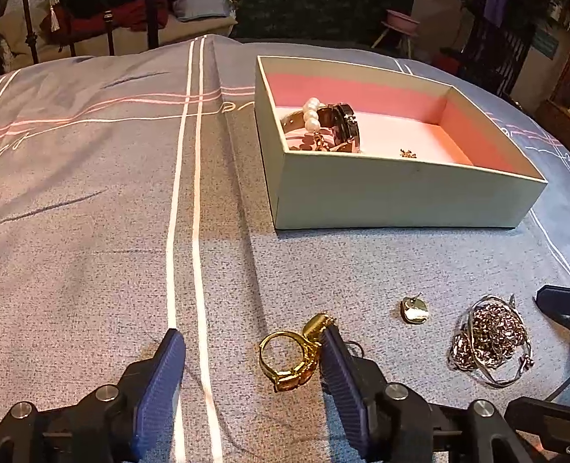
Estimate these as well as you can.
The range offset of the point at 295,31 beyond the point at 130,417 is 213.4 cm.
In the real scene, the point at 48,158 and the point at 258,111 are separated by 17.1 cm, point to point.
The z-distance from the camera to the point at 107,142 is 20.8 cm.
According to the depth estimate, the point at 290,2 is 198.7 cm from the camera.
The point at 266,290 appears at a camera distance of 13.9 cm.
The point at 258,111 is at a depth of 22.4 cm.
